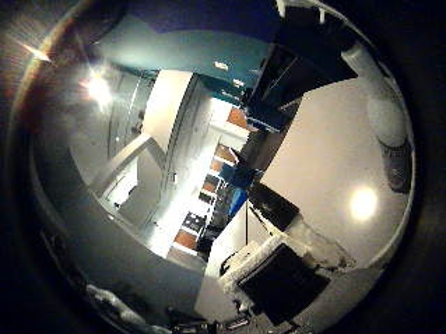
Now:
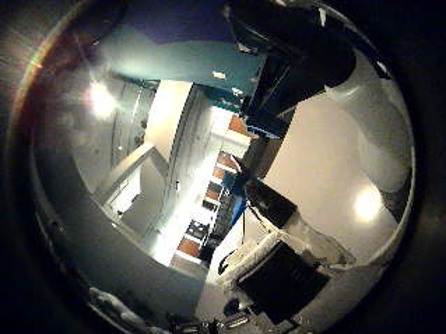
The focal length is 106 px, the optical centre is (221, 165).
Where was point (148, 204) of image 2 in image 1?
[146, 196]
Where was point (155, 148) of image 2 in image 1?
[153, 139]
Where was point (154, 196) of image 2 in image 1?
[151, 187]
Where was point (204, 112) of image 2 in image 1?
[204, 103]
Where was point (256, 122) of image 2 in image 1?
[256, 114]
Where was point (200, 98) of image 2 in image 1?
[200, 89]
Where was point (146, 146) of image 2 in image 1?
[143, 136]
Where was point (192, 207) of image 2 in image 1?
[189, 199]
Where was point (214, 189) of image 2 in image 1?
[211, 181]
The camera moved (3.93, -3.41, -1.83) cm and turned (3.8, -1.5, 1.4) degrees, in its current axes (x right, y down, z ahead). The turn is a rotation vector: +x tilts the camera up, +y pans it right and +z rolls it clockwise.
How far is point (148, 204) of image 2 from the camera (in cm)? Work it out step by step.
In image 1: (146, 196)
Lens distortion: too large to triangulate
Depth ~ 400.4 cm
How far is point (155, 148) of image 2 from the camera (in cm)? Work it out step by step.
In image 1: (153, 139)
Lens distortion: too large to triangulate
Depth ~ 369.3 cm
